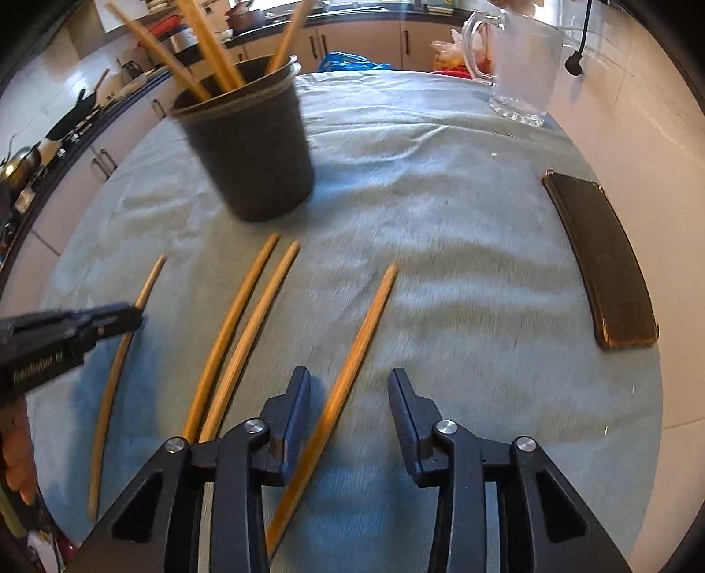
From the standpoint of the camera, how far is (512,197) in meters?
0.170

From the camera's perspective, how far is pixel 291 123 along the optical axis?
0.430 ft

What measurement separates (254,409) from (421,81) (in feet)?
1.421

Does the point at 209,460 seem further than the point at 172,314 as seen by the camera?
No

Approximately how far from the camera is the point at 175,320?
15.6 cm

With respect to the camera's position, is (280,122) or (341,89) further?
(341,89)

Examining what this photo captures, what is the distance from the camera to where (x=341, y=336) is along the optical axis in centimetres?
14.1

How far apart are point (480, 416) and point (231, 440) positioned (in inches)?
4.41

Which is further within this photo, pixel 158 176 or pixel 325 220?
pixel 158 176

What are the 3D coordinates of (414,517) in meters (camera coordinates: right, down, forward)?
(0.032, 0.102, 0.097)

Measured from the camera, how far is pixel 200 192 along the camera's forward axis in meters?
0.211

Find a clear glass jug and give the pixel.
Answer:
[520, 66]

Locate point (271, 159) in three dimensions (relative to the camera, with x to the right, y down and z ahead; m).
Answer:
(-0.046, -0.087, 0.141)

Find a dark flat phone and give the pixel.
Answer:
(604, 260)

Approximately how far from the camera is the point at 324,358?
0.137 meters

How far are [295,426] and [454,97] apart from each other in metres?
0.385

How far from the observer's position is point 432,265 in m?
0.152

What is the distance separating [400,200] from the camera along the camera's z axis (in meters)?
0.176

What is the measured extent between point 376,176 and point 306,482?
0.204 m
